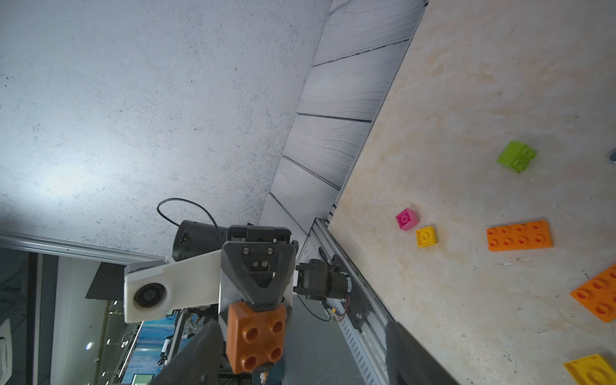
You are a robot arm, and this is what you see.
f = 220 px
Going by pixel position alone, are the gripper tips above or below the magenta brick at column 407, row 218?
below

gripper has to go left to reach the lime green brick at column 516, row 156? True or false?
false

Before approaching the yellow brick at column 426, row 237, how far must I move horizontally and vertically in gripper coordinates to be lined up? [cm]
22.9 cm to the right / 14.8 cm down

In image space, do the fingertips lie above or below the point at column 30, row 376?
above

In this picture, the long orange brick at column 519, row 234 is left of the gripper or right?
right

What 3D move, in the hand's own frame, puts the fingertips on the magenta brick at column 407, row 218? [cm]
21.1 cm to the right / 13.7 cm down / 32.5 cm forward

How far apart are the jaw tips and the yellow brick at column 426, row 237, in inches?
15.3 in

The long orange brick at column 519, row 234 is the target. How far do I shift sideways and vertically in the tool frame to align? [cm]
28.9 cm to the right / 7.7 cm down

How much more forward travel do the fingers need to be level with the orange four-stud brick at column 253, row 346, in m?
0.014 m

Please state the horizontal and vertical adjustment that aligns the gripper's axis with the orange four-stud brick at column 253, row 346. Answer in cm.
2.9 cm to the left / 3.6 cm down

